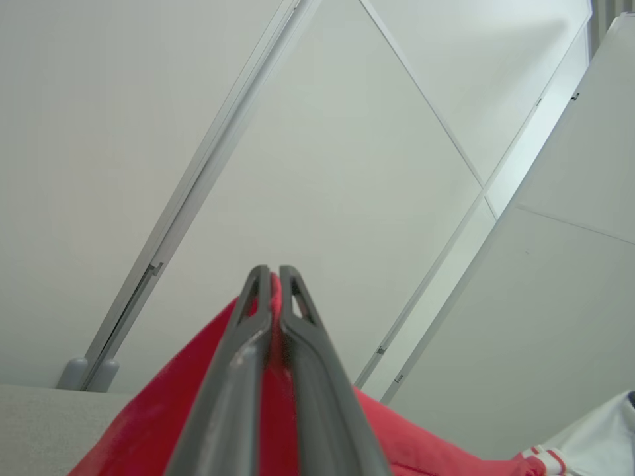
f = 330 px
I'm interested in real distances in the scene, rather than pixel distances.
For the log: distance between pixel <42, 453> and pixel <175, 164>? 0.481 m.
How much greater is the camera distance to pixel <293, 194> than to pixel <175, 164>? 0.202 m.
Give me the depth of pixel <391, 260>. 1.167 m.
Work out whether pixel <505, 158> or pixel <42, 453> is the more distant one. Pixel <505, 158>.
